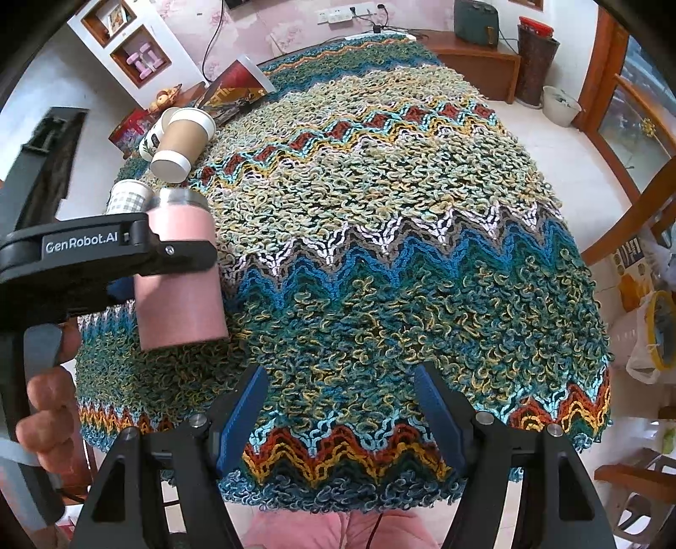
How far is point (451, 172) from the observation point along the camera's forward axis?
0.181 meters

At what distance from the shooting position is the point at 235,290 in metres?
0.195

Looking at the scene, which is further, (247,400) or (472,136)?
(472,136)

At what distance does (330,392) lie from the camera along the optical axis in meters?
0.158

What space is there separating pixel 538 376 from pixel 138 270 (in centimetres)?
23.1

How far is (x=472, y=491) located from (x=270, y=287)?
17.5 centimetres

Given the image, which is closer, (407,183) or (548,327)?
(548,327)

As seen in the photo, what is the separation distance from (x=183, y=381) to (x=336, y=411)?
0.134m

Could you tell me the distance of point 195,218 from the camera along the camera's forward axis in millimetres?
141

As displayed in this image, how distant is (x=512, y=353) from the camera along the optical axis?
135mm

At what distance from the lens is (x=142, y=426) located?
18.5 centimetres

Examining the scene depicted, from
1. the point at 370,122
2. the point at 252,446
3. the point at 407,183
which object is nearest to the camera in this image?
the point at 252,446

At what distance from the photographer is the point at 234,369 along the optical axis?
0.177 meters

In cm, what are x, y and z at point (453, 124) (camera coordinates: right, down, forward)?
(10.8, -16.7, 19.4)

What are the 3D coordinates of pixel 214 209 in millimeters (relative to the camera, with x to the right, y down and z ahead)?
(-126, -88, 226)

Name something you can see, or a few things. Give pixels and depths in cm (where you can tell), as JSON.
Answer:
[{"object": "wooden chair", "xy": [634, 210]}, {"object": "red book", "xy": [237, 91], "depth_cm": 23.8}, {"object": "knitted cloth", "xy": [402, 220], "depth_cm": 17.9}, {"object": "pink cup", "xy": [180, 287], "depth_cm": 13.0}]

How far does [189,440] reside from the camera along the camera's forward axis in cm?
6.1

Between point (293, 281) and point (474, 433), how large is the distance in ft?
0.495
